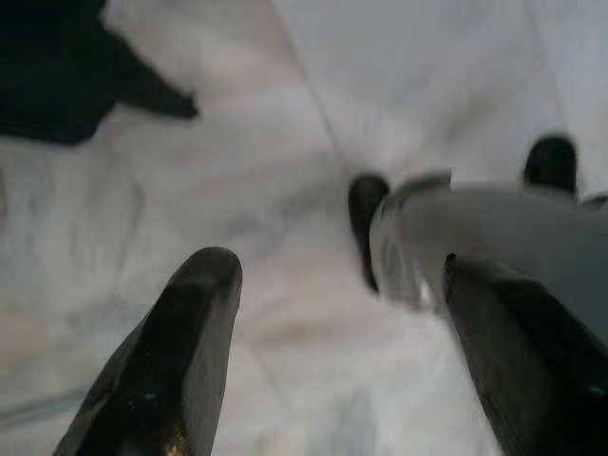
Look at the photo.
[request] Where along the depth axis is the point at 176,180, counting from the camera?
[reply] approx. 64.9 cm
[request] Where along the depth axis is the point at 590,147, counting from the camera?
[reply] approx. 59.3 cm
[request] Where along the depth axis is the point at 257,197, counting from the camera?
[reply] approx. 64.2 cm
[request] Where along the depth axis is the point at 367,107, counting from the camera?
[reply] approx. 60.0 cm
[request] Where along the depth axis is the point at 416,443, counting from the camera?
[reply] approx. 71.3 cm
